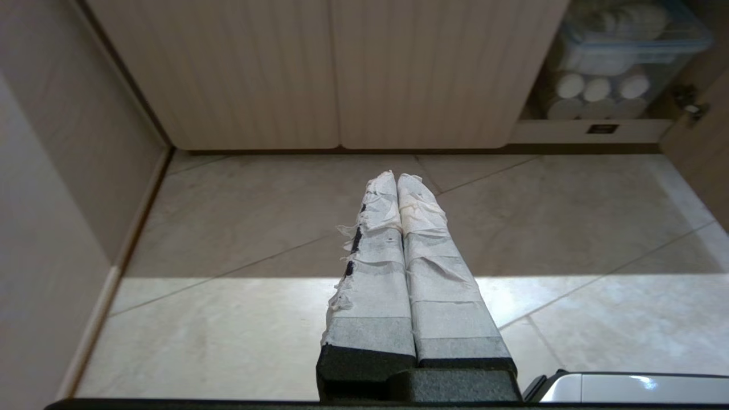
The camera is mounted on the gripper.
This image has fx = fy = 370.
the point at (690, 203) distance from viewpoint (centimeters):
91.2
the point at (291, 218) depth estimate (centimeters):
89.1
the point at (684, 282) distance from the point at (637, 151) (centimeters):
38.5
